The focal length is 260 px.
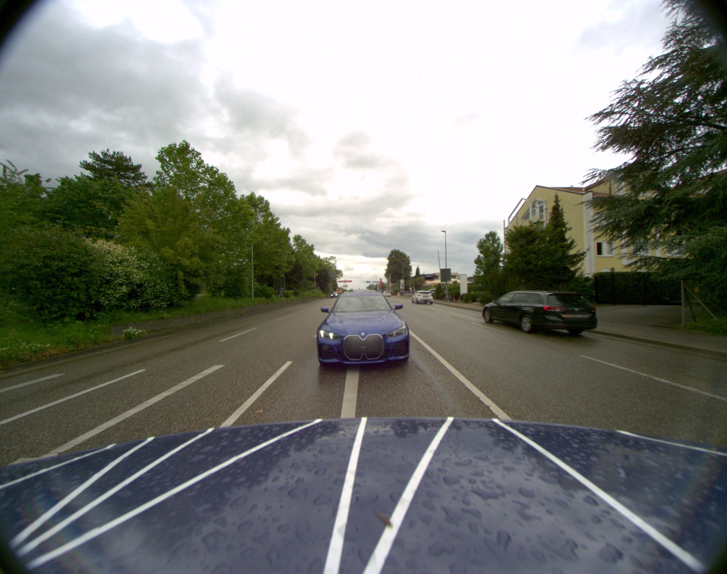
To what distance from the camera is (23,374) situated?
20.1 feet

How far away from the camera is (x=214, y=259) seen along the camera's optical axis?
13815 millimetres

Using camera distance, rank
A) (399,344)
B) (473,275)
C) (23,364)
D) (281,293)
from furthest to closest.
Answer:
(473,275) → (281,293) → (23,364) → (399,344)

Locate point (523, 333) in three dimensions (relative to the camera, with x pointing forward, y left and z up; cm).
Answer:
(930, -578, -161)

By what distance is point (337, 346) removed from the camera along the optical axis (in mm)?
4595

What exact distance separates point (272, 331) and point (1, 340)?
700 centimetres

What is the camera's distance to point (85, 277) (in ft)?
27.8

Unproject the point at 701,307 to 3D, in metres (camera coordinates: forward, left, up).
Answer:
(9.02, -11.88, -0.64)

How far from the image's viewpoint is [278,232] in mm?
25236

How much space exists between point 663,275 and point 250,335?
16.6 meters

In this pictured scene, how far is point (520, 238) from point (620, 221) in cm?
734

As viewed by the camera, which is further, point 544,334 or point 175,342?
point 175,342

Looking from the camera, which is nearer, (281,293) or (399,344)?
(399,344)

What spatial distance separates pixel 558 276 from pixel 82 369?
75.4 feet

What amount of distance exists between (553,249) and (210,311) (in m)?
21.2

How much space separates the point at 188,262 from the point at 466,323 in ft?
45.6

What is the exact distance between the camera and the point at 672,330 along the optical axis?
874cm

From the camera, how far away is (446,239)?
31.9 meters

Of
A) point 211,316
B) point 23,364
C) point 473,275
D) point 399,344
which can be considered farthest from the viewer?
point 473,275

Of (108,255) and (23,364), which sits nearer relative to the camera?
(23,364)

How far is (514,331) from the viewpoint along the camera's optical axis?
9.66 meters

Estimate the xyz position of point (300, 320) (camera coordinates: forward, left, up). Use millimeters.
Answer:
(14549, 3677, -1766)

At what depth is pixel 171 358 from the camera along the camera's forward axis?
6963 millimetres
